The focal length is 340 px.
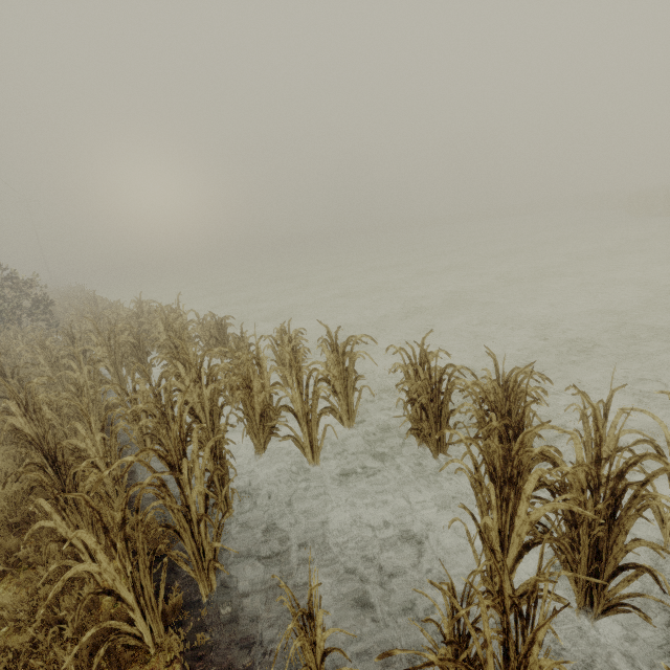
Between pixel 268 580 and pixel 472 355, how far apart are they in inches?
250

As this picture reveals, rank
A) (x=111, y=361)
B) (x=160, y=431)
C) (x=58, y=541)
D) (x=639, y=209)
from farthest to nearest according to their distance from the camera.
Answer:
(x=639, y=209) > (x=111, y=361) > (x=160, y=431) > (x=58, y=541)

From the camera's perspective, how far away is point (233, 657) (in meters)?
2.75

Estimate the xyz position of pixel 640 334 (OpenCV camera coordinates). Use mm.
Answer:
(7046, -12, 7734)

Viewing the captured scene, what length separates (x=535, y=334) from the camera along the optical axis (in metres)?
8.60

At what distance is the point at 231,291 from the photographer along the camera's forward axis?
23047 millimetres

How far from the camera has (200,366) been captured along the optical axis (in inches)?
203

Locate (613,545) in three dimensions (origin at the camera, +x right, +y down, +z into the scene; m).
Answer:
(2.03, 1.54, 2.44)

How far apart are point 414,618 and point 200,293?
2451cm

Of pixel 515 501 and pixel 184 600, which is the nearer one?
pixel 515 501

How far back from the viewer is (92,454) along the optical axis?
14.1 ft

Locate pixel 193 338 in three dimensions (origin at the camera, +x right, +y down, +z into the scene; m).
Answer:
(-4.52, 0.12, 10.66)

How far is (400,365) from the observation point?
5074 mm

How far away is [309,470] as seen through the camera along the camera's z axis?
194 inches

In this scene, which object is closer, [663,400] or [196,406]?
[196,406]

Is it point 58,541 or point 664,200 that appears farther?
point 664,200

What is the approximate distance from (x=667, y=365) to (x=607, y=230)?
23.0 m

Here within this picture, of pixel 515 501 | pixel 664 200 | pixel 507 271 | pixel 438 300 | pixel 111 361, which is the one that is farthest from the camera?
pixel 664 200

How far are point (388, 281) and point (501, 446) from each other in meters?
16.0

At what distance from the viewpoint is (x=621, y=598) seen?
2.48 metres
